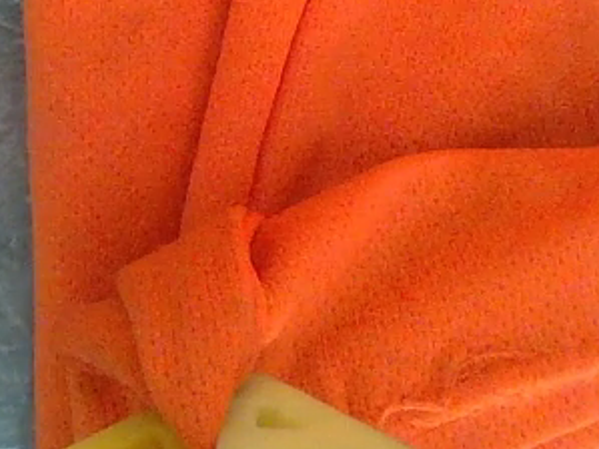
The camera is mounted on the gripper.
> How far away from the viewer does point (513, 397) sit?
Point (513, 397) sits 11.9 cm from the camera.
> distance camera point (229, 99)
The image puts point (229, 99) at a depth of 11.9 cm.
> Give an estimate of the distance between point (265, 395) and point (513, 397).
Point (513, 397) lies at a distance from point (265, 395) of about 4.4 cm.
> Work out how far point (365, 285) is from the camera's viewpoint.
The image puts point (365, 285) at a depth of 11.4 cm.
> depth of point (275, 161) relative to point (265, 395), how much more
Relative to the camera, point (275, 161) is deeper than point (265, 395) by 3.3 cm.
